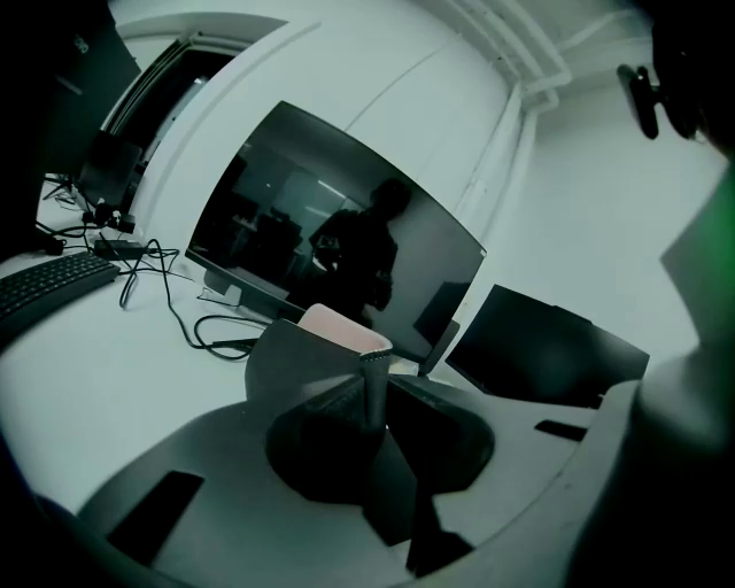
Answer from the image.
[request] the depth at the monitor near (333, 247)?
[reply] Looks like 32.0 cm.
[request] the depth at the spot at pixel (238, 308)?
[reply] Looks like 37.9 cm.
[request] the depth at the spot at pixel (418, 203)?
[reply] Looks like 34.3 cm.
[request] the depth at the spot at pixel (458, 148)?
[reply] Looks like 57.5 cm.
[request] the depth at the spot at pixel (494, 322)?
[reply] Looks like 48.2 cm.
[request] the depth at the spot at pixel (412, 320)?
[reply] Looks like 40.8 cm.
